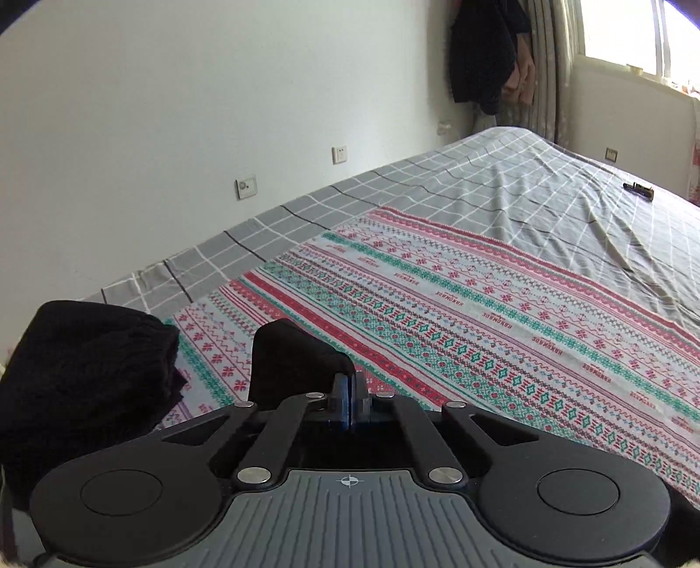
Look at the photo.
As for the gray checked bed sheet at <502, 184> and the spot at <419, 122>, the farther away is the spot at <419, 122>.
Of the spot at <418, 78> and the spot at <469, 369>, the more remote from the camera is the spot at <418, 78>.
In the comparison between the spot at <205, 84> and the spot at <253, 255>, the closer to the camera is the spot at <253, 255>.
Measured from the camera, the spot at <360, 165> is 60.6 inches away.
